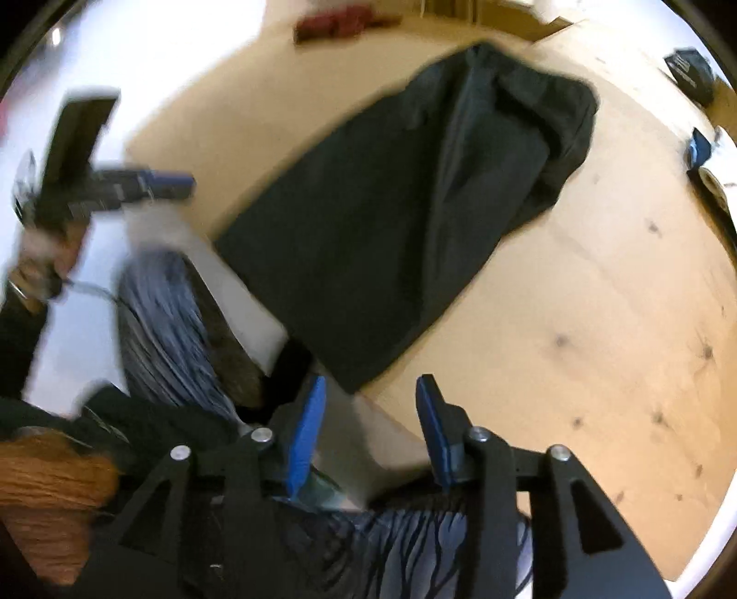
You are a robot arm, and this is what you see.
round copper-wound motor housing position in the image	Not visible.
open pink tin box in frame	No.
dark garment position in the image	column 392, row 221
